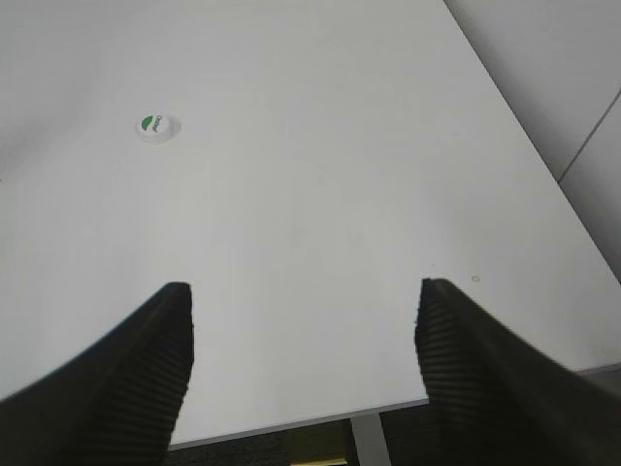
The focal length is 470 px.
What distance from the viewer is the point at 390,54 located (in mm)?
590

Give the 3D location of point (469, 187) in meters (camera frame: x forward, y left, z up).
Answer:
(0.465, -0.152, 0.027)

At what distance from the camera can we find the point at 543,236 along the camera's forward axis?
43.3 cm

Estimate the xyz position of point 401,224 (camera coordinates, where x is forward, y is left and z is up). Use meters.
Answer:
(0.436, -0.081, -0.009)

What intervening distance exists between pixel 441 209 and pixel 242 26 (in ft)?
1.17

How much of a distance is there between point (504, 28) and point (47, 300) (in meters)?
0.55

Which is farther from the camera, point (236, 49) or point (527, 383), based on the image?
point (236, 49)

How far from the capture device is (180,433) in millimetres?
325

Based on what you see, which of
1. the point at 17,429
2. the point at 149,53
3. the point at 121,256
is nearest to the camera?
the point at 17,429

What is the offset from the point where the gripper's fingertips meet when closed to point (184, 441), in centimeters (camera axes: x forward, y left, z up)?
(20.1, 8.5, -12.6)

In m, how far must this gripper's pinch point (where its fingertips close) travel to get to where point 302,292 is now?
0.27

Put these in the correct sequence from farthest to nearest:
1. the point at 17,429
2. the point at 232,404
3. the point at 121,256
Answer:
the point at 121,256, the point at 232,404, the point at 17,429

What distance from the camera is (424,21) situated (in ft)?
2.09

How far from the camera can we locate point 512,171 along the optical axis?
0.48 m

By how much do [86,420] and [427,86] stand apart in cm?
54.5

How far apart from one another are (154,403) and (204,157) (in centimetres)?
39.9

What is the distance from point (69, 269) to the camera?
39.4 cm

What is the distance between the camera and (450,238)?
429 millimetres

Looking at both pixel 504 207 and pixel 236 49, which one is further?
pixel 236 49

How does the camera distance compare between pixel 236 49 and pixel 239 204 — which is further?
pixel 236 49

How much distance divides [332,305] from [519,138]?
11.17 inches

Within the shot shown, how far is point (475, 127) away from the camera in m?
0.52

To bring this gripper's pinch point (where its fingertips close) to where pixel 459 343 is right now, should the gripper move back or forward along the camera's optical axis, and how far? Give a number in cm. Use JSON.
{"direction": "back", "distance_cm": 2.7}

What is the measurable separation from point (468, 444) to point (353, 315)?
0.29 m

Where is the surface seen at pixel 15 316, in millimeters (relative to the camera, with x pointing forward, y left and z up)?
(368, 228, -77)

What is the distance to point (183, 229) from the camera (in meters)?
0.42

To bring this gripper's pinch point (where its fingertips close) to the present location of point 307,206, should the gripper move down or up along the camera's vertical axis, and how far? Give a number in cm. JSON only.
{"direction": "up", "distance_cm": 3.4}
